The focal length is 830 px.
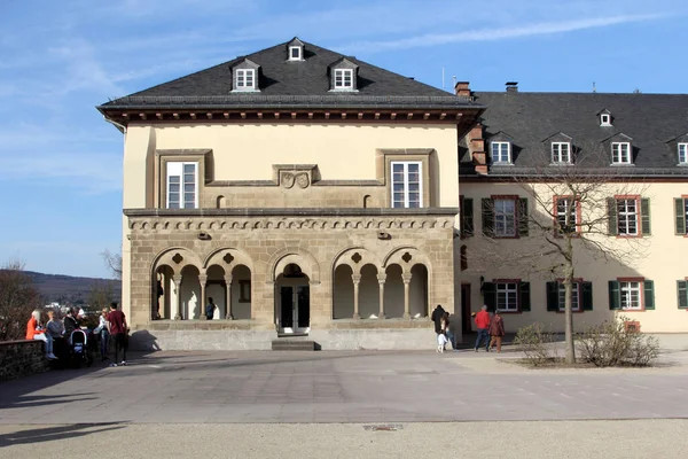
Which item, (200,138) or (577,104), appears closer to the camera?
(200,138)

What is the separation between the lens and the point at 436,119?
32844mm

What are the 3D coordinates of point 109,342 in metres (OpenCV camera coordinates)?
(-7.90, 3.81, 28.11)

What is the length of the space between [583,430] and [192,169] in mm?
23257

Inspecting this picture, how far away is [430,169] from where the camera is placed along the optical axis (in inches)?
1282

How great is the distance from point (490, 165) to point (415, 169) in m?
8.01

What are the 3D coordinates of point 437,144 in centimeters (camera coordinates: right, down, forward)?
(368, -336, 3281)

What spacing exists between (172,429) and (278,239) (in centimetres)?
1789

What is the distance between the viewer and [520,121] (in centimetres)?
4275

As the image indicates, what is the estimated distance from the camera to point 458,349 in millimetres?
29609

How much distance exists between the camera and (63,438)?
11039 millimetres

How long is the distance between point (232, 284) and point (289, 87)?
8.17 m

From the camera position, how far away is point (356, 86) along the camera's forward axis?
1312 inches

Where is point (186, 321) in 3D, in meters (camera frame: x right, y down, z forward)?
(-5.43, 3.18, 28.73)

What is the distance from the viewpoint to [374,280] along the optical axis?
32156 mm

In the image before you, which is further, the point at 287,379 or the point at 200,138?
the point at 200,138

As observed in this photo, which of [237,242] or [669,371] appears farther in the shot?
[237,242]

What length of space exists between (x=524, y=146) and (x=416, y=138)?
33.2ft

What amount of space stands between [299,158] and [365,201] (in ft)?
10.0

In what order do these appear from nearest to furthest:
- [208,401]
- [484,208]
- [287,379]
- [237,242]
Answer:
1. [208,401]
2. [287,379]
3. [237,242]
4. [484,208]

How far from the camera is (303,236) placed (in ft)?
96.6

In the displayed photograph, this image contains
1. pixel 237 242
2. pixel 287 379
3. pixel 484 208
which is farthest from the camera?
pixel 484 208

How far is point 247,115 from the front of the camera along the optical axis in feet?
106
